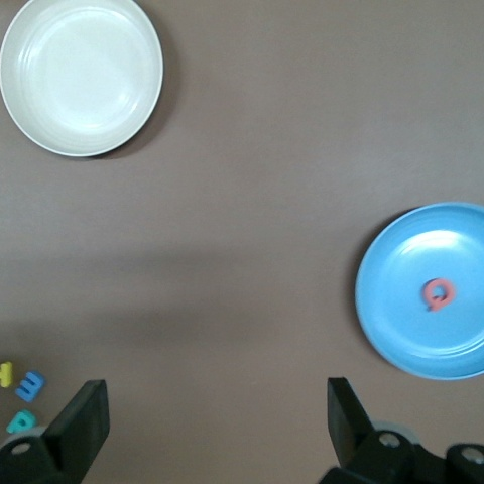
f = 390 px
How far ahead, along the approach direction, is the blue plate at 451,281 from the gripper fingers, in mm?

Roughly 276 millimeters

The blue plate at 451,281 sideways from the fingers: how far, in mm?

249 millimeters right

